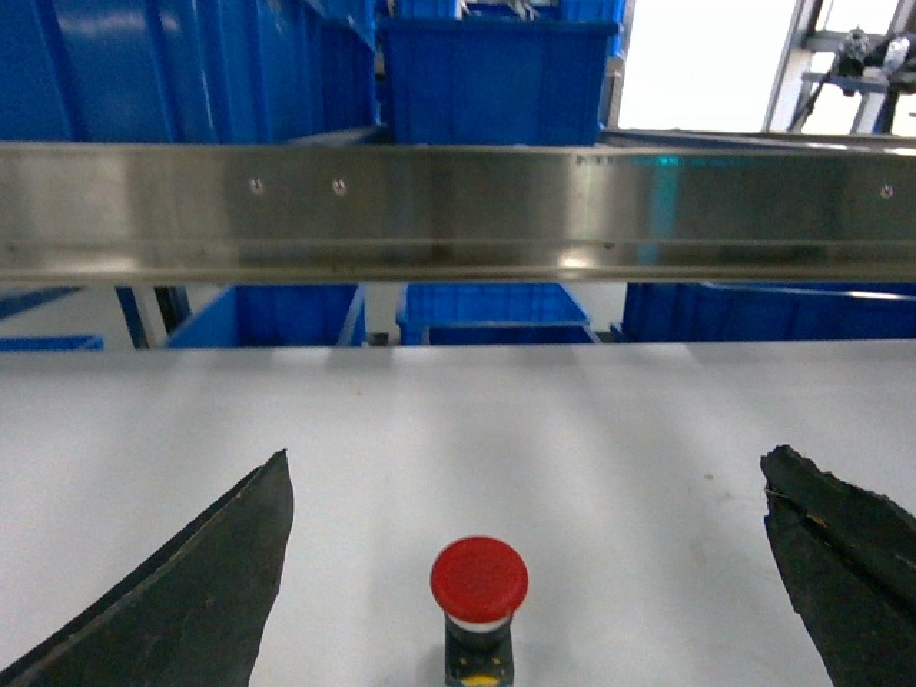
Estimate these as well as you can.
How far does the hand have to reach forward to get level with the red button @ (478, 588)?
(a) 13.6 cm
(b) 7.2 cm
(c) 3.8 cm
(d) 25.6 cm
b
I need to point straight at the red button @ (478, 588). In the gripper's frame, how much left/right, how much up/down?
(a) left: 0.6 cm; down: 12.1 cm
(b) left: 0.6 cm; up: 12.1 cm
a
